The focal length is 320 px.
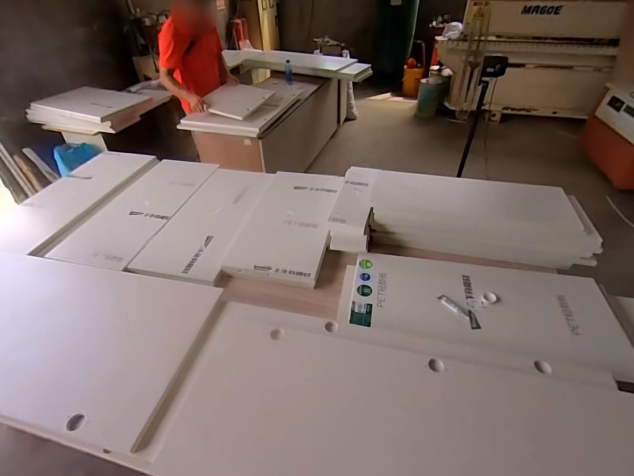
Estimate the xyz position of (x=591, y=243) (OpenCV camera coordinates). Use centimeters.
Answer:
(96.0, 2.2, 112.1)

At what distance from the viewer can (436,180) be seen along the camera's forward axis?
133.4cm

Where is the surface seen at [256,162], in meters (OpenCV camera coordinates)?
(-0.427, -0.537, 2.276)

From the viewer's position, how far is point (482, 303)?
1009 mm

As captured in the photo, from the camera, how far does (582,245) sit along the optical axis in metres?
1.144

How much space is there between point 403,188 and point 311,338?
0.795m

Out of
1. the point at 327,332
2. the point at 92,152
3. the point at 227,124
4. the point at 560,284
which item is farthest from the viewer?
the point at 92,152

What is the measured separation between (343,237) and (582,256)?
858 mm

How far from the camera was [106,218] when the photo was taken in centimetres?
146.3

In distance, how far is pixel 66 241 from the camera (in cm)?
135.4

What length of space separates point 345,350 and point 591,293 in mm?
792

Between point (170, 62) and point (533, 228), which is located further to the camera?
point (170, 62)

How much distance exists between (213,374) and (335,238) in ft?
2.094

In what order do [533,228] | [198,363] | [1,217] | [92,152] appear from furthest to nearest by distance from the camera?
[92,152] → [1,217] → [533,228] → [198,363]

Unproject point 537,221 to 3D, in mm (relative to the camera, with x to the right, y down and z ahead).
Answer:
(840, -63, 1220)

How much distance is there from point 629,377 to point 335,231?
93.4cm

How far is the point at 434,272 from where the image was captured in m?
1.104

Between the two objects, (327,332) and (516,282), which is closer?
(327,332)

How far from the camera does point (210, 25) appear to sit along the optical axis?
209.1 centimetres

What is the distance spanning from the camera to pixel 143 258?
4.179 feet

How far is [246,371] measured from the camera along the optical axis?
2.686 feet

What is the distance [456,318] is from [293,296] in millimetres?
531

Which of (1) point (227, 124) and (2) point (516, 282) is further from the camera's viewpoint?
(1) point (227, 124)
